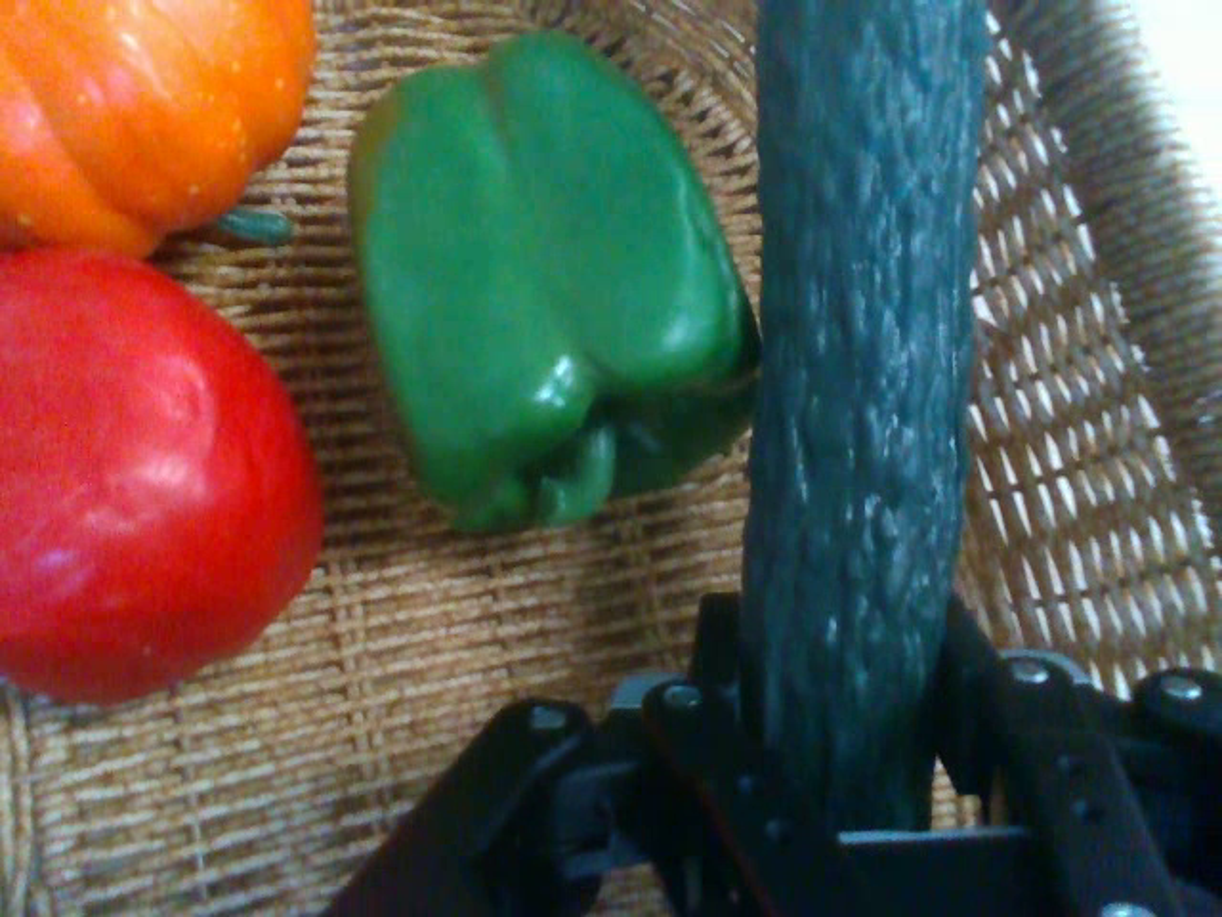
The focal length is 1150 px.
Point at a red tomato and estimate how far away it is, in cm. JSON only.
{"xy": [144, 499], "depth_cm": 17.8}
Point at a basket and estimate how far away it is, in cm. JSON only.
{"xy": [478, 629], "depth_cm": 23.4}
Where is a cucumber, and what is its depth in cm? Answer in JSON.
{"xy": [862, 381], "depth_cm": 14.5}
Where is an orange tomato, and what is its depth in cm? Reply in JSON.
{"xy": [153, 107], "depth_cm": 20.0}
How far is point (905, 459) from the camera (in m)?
0.146
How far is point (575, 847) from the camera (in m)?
0.134
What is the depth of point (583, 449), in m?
0.199
